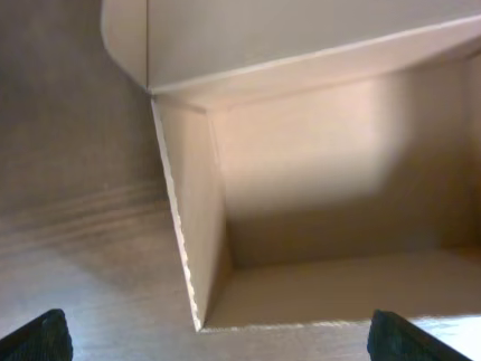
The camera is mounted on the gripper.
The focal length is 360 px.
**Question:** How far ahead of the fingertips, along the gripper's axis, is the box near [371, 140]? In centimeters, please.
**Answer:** I'd say 18.9 centimeters.

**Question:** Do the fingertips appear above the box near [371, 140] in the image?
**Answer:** No.

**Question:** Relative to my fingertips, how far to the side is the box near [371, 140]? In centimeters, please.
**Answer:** About 10.9 centimeters right, I think.

